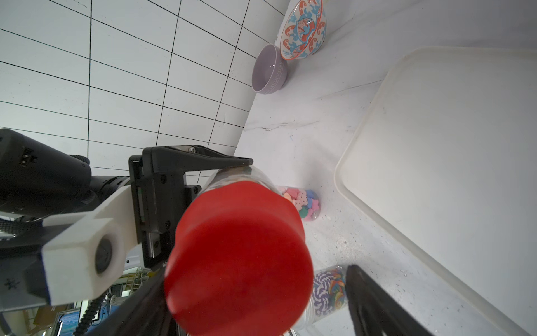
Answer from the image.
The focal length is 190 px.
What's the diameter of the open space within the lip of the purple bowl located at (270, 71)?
10.1 centimetres
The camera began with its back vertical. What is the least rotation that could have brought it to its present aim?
36 degrees
